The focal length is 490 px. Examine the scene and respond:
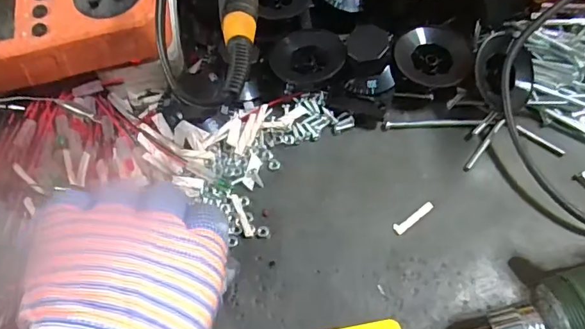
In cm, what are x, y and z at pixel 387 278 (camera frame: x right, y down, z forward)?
(5.5, 6.6, 28.0)

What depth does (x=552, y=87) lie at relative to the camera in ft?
1.037

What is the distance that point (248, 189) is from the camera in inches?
12.03

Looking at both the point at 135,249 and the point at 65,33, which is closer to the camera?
the point at 135,249

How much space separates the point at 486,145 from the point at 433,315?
11.4cm

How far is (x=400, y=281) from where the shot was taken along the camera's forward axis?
27.9 cm

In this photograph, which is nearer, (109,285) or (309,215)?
(109,285)

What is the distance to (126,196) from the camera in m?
0.237

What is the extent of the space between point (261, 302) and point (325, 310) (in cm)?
3.7

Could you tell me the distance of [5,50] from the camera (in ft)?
0.917

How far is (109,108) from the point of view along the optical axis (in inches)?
12.84

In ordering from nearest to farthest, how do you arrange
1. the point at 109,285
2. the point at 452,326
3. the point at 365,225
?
the point at 109,285 < the point at 452,326 < the point at 365,225

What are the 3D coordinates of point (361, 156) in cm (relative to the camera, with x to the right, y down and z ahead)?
(4.5, -0.5, 31.3)

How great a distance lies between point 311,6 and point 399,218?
15.8 centimetres

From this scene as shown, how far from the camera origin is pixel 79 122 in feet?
1.035

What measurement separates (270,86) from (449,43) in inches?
4.83

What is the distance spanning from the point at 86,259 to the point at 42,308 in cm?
2.4

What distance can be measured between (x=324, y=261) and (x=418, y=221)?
6.2 centimetres

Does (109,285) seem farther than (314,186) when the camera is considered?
No

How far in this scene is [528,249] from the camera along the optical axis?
284 millimetres

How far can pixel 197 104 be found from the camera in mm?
321

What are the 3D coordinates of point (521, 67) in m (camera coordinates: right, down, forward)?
(0.148, -0.063, 0.312)

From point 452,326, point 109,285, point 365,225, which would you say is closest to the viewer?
point 109,285
